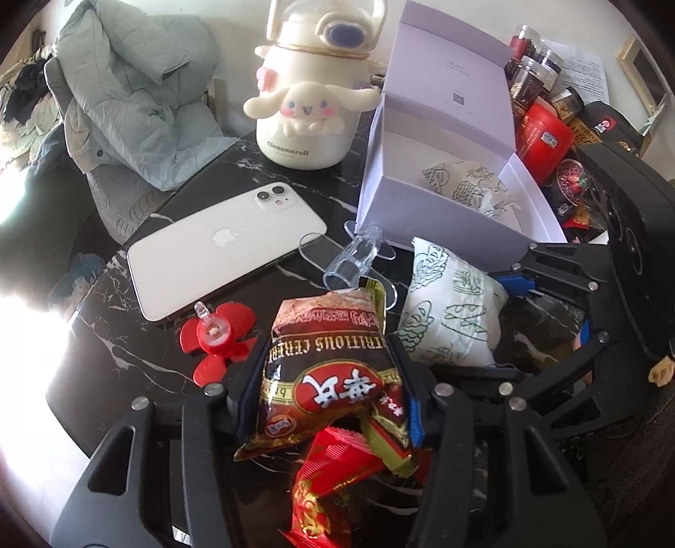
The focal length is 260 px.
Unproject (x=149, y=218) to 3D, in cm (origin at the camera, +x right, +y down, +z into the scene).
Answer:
(-15.5, -4.4, 18.0)

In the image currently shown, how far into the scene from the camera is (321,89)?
0.500ft

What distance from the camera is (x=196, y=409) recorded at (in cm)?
6.2

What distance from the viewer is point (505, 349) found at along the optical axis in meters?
0.17

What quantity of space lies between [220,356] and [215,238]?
85mm

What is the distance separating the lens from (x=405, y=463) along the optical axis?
0.220 feet

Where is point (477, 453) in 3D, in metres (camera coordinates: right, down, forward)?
(0.102, 0.127, 0.123)

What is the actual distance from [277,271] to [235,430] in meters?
0.12

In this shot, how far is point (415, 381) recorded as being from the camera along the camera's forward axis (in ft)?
0.26

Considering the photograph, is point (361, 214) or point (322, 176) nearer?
point (361, 214)

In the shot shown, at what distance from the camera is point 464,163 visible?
0.773 ft

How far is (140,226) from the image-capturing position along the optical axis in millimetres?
176

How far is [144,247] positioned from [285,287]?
111 mm

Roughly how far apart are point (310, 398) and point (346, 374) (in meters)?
0.01

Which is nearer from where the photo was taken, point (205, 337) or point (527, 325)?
point (205, 337)

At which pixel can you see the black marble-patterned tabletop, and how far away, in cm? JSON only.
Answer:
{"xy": [127, 337], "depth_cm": 12.7}

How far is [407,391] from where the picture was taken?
78 millimetres

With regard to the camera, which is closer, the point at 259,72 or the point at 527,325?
the point at 259,72

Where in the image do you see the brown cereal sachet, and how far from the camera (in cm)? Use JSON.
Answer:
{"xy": [328, 370], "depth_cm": 7.7}
